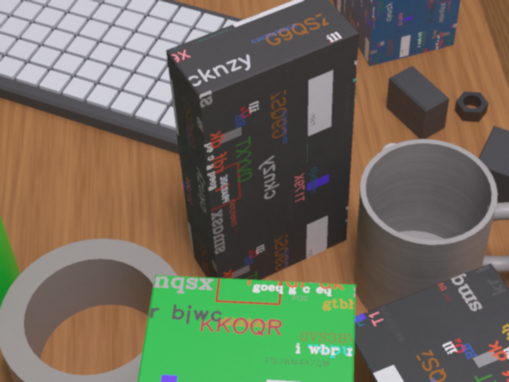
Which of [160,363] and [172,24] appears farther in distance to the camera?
[172,24]

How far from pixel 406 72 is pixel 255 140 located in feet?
0.665

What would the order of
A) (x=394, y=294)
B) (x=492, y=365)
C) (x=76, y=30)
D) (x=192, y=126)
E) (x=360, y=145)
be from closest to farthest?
(x=492, y=365), (x=192, y=126), (x=394, y=294), (x=360, y=145), (x=76, y=30)

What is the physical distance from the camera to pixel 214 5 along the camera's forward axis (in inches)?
32.56

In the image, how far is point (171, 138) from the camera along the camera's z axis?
722 mm

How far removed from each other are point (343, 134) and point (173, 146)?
0.536 feet

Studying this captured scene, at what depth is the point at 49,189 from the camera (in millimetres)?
716

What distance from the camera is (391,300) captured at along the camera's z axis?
62.0 cm

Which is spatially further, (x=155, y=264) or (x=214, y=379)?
(x=155, y=264)

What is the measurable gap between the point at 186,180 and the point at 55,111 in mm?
180

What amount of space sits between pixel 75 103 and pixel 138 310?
0.560 feet

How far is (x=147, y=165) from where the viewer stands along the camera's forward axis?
2.381 feet

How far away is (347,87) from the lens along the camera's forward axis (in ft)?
1.874

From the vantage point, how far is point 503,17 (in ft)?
7.121

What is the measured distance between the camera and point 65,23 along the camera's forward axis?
0.794 m

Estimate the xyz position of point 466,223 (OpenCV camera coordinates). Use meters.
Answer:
(0.127, 0.019, 0.645)

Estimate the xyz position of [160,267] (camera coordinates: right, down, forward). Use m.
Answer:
(-0.054, 0.044, 0.613)
